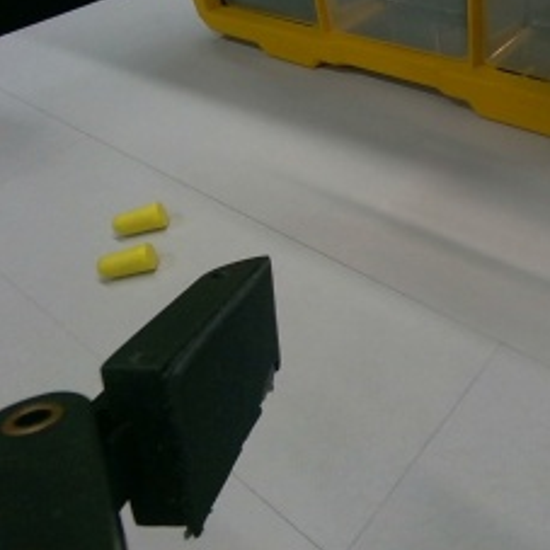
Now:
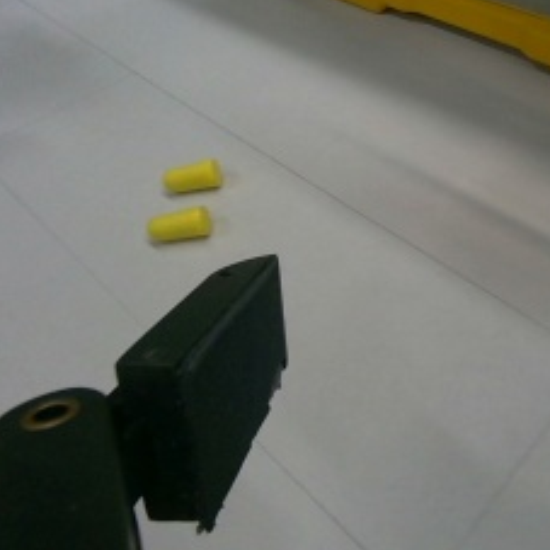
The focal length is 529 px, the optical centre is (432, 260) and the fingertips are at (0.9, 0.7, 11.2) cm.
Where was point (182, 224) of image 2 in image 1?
[131, 260]
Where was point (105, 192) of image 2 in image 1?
[58, 240]
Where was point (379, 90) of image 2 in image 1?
[313, 134]
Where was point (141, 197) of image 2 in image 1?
[92, 241]
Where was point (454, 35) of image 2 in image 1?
[381, 81]
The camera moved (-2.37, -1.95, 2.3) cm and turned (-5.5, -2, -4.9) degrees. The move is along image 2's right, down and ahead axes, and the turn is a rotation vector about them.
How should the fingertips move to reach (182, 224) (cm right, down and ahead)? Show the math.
Match in image 1: (131, 260)
Lens distortion: small
Corrected for the turn = (131, 260) rotated by (5.5, 2, 4.9) degrees = (156, 185)
Shift in y = 185 - 224 = -39 px
Pixels from centre = 185 - 260 = -75 px
Depth = (focal length · move down - pixels from centre · move ahead) / shift = (529 · (-1.95) - (-75) · 2.3) / (-39) = (-1031.55 - (-172.5)) / (-39) = -859.05 / (-39) = 22.0 cm
Right of the camera = (x - centre x) · depth / focal length = (182 - 432) · 22.0 / 529 = -10.4 cm
Down from the camera = (y - centre y) · depth / focal length = (224 - 260) · 22.0 / 529 = -1.5 cm
Offset = (right, down, depth) - fingertips = (-10.4, -1.5, 22.0) - (0.9, 0.7, 11.2) = (-11.3, -2.2, 10.8) cm
Would the fingertips close on that exact spot? no
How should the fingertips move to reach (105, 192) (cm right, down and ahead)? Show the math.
Match in image 1: (58, 240)
Lens distortion: small
Corrected for the turn = (58, 240) rotated by (5.5, 2, 4.9) degrees = (86, 159)
Shift in y = 159 - 192 = -33 px
Pixels from centre = 159 - 260 = -101 px
Depth = (focal length · move down - pixels from centre · move ahead) / shift = (529 · (-1.95) - (-101) · 2.3) / (-33) = (-1031.55 - (-232.3)) / (-33) = -799.25 / (-33) = 24.2 cm
Right of the camera ≈ -15.1 cm
Down from the camera ≈ -3.2 cm
Offset = (right, down, depth) - fingertips = (-15.1, -3.2, 24.2) - (0.9, 0.7, 11.2) = (-16.0, -3.9, 13.0) cm
Would the fingertips close on that exact spot? no
